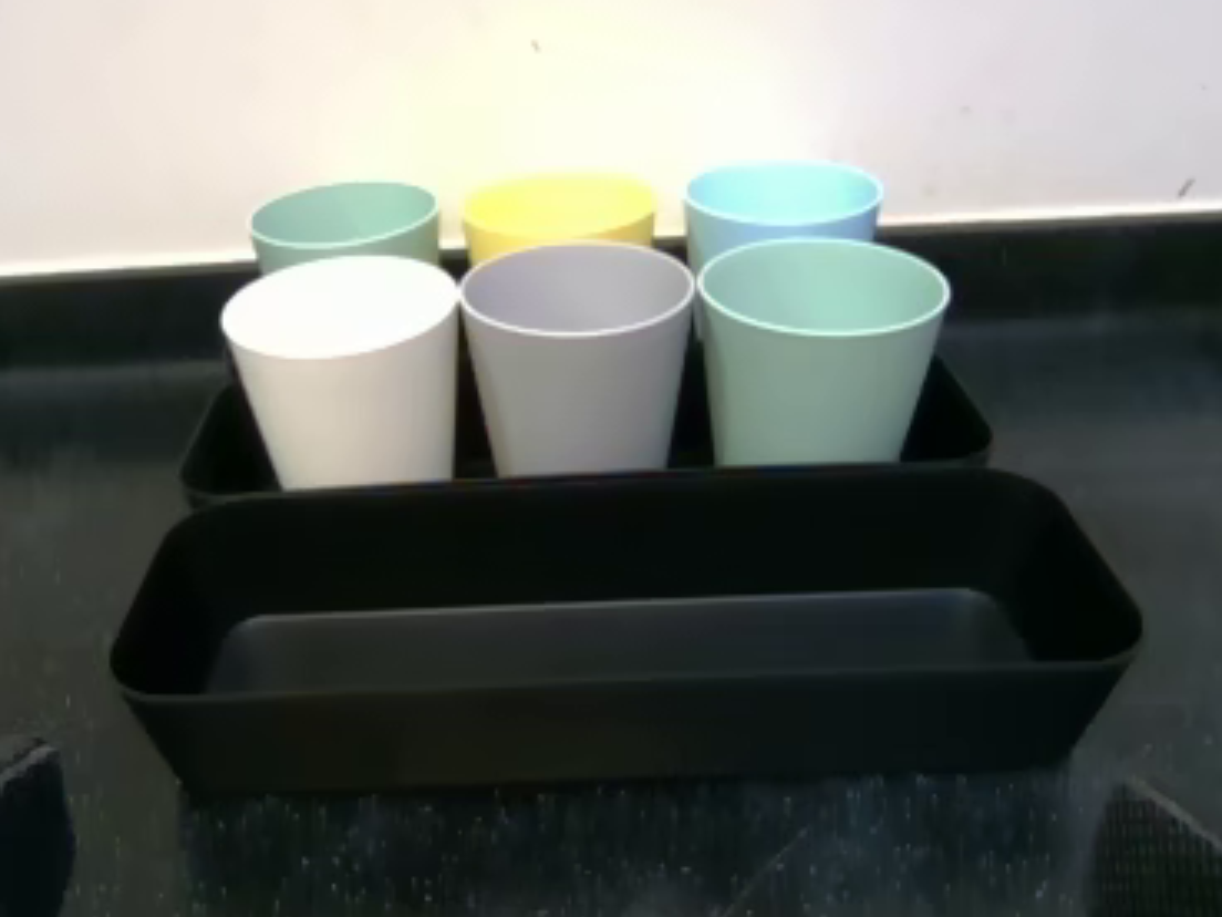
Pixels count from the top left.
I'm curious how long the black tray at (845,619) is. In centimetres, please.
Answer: I'd guess 26.1cm.
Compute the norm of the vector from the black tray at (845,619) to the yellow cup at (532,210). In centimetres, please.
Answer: Estimated: 19.8cm.
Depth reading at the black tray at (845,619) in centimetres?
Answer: The camera is 33.5cm from the black tray at (845,619).
